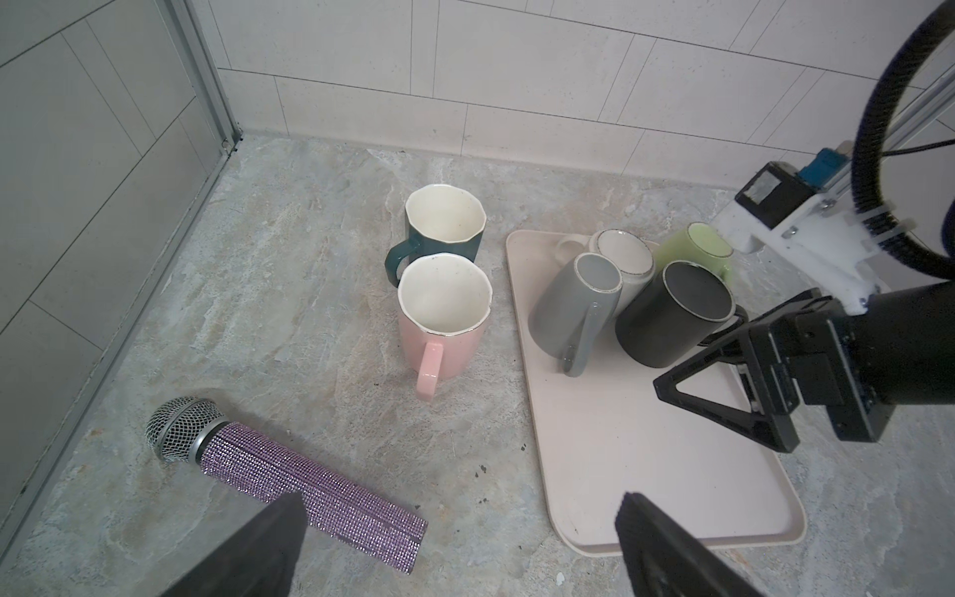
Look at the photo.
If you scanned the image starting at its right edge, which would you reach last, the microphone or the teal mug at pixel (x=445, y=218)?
The microphone.
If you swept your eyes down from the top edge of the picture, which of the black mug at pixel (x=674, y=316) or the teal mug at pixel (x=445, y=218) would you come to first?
The teal mug.
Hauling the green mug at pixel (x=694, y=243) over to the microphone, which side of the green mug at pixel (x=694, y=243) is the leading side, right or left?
Left.
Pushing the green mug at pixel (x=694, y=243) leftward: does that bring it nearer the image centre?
Yes.
